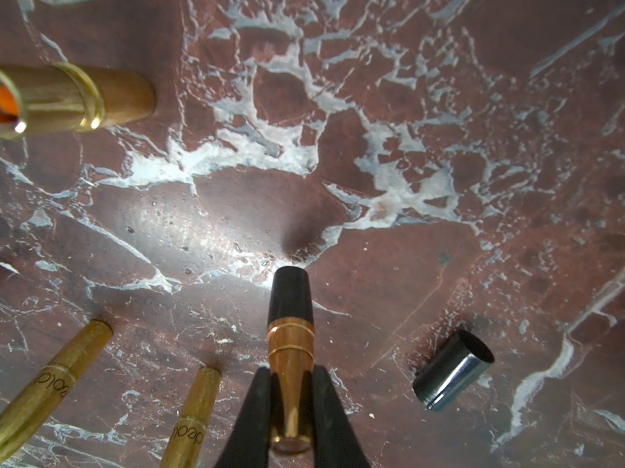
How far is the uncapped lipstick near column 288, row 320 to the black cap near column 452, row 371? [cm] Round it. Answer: ~11 cm
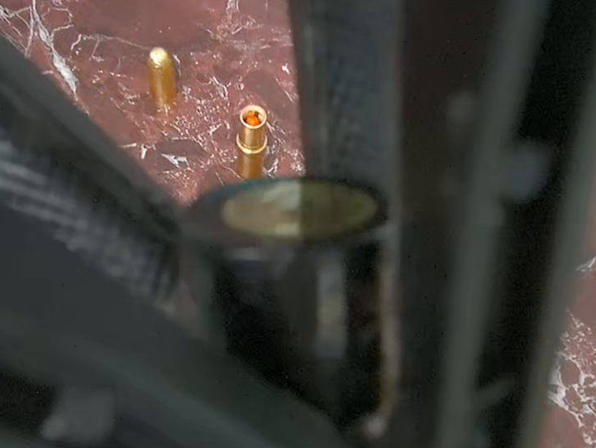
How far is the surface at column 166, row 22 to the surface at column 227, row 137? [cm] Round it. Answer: ~11 cm
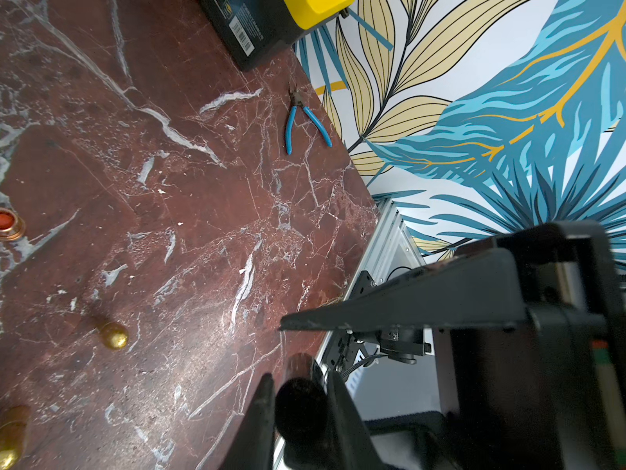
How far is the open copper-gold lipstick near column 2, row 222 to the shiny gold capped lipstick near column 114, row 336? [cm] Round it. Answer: ~11 cm
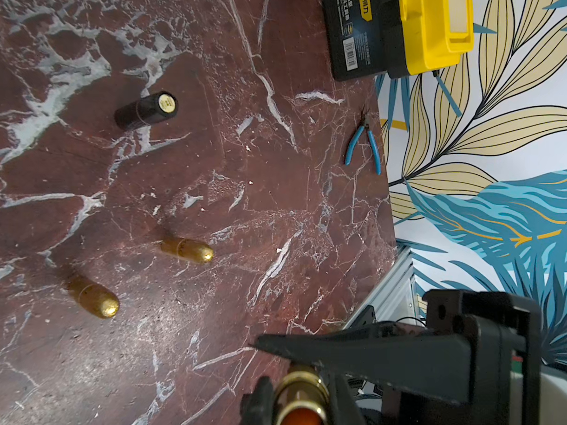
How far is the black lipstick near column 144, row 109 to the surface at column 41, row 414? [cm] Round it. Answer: ~24 cm
